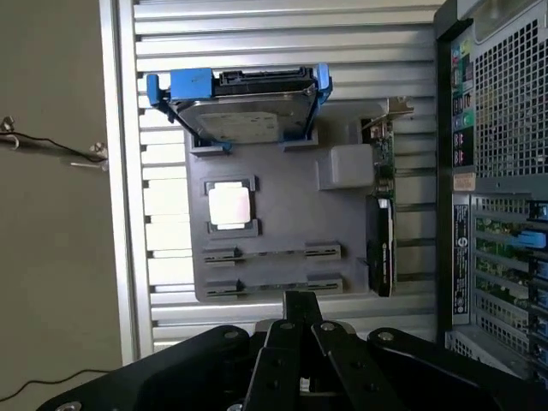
Query: I'm checking: the gray holder @ 282,219 further than 30 inches from the camera?
Result: No
Query: Which is the far one, pixel 126,42 or pixel 220,364?
Result: Pixel 126,42
Query: Is pixel 191,116 at less than 6 inches from the camera?
Result: No
Query: Which is nearer to us in this shot, pixel 358,18 or pixel 23,253?
Result: Pixel 358,18
Query: Give me the depth of pixel 80,360.
Result: 50.3 inches
Query: In this photo, does pixel 88,41 lie less than 30 inches from the point the shot was taken from?
Result: No
